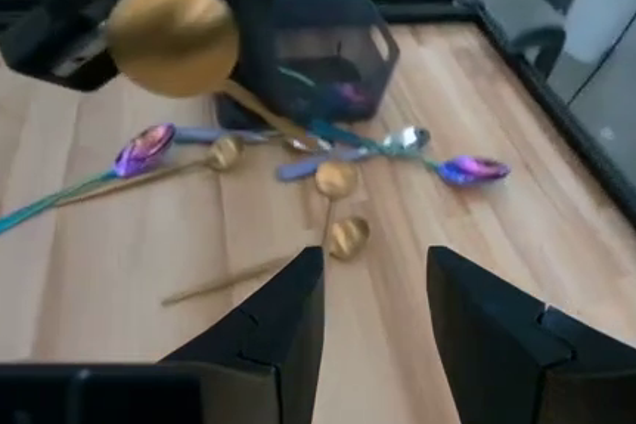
[request] Which sideways direction, right or left, would not bring the gripper nearer to the gold spoon located at [171, 30] as the camera sees it?
[reply] Right
[request] If the gold spoon located at [171, 30] is the target, which direction of camera turn would correct the aim, right or left?
[reply] Left
[request] To get the iridescent teal-handled spoon located at [142, 154] more centred, should the arm rotate the camera a bit right?
[reply] No
[request] Someone sees this photo directly on a screen. Which half, right or left, should they look at to find the iridescent teal-handled spoon located at [142, 154]?
[reply] Left
[request] If a cord tied at the lens exactly reached the gold spoon located at [171, 30], would it be too short for the iridescent teal-handled spoon located at [142, 154]?
[reply] Yes
